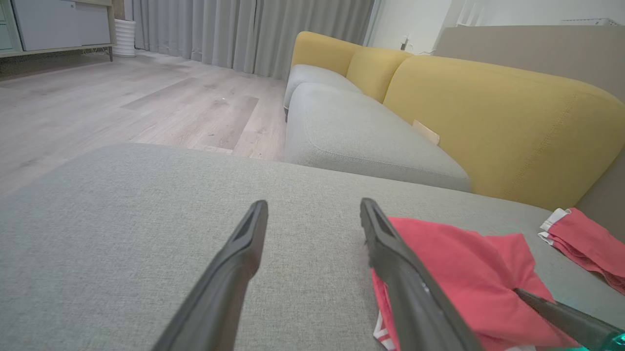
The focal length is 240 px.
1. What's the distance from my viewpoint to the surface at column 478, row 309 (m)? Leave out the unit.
0.20
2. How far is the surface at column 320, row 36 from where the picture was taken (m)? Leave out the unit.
2.60
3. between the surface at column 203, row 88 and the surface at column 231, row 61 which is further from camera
surface at column 231, row 61
